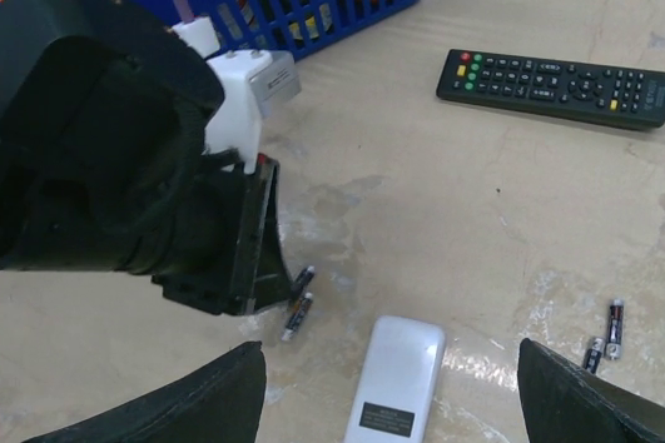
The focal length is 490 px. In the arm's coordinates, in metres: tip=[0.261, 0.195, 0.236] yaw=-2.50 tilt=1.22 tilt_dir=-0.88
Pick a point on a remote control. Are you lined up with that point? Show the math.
Remote control: at (391, 404)
Spot straight below the gripper: (436, 419)
Error right in the image ~ -0.030 m
Error up in the image ~ 0.008 m
Image right, in the arm's axes = (cos(yaw), sin(yaw)) = (cos(-2.50), sin(-2.50)) = (-0.801, -0.598)
Image up, in the arm's axes = (-sin(yaw), cos(yaw)) = (0.598, -0.801)
Move = error right * image right + error up * image up = -0.030 * (-0.801, -0.598) + 0.008 * (0.598, -0.801) = (0.029, 0.012) m
Goal = tip + move = (0.261, 0.195) + (0.029, 0.012) = (0.290, 0.207) m
Distance to move = sqrt(0.029**2 + 0.012**2) = 0.031 m
Lined up (within 0.02 m)? 0.031 >= 0.02, so no
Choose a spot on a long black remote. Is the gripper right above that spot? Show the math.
Long black remote: at (554, 85)
Spot straight below the gripper: (436, 419)
Error right in the image ~ 0.104 m
Error up in the image ~ 0.257 m
Image right, in the arm's axes = (cos(yaw), sin(yaw)) = (cos(-2.50), sin(-2.50)) = (-0.801, -0.598)
Image up, in the arm's axes = (-sin(yaw), cos(yaw)) = (0.598, -0.801)
Move = error right * image right + error up * image up = 0.104 * (-0.801, -0.598) + 0.257 * (0.598, -0.801) = (0.070, -0.268) m
Goal = tip + move = (0.261, 0.195) + (0.070, -0.268) = (0.331, -0.073) m
Distance to move = sqrt(0.070**2 + (-0.268)**2) = 0.277 m
Lined up (within 0.02 m)? 0.277 >= 0.02, so no
